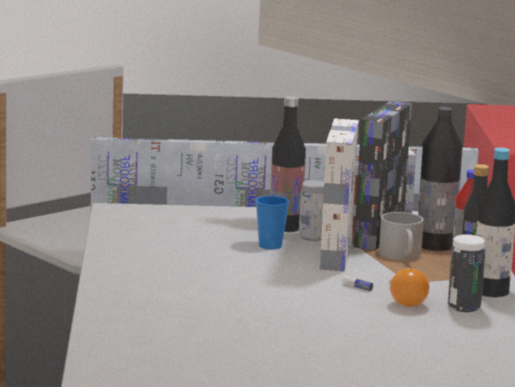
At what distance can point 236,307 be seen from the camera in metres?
3.56

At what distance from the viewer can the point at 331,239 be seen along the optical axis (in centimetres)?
378.6

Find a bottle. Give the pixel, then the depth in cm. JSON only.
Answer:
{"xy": [439, 182], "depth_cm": 392.1}

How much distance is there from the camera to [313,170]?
4370 mm

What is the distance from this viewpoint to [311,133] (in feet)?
25.53

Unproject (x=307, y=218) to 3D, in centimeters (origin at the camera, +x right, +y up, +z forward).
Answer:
(11.1, -5.6, 398.3)

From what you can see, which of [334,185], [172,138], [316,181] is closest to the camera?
[334,185]

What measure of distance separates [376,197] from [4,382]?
1457 millimetres

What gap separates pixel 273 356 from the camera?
130.34 inches

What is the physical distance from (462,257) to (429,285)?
0.10m

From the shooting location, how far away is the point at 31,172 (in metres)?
4.81

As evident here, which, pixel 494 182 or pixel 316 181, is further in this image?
pixel 316 181

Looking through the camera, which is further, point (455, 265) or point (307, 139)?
point (307, 139)

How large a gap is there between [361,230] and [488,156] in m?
1.15

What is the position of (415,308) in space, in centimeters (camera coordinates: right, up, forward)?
(31.5, -22.9, 359.7)

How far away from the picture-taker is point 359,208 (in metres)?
3.94

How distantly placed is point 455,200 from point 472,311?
419 millimetres

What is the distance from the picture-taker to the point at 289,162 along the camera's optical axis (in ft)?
13.15

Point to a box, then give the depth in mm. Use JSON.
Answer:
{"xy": [339, 194], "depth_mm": 3757}
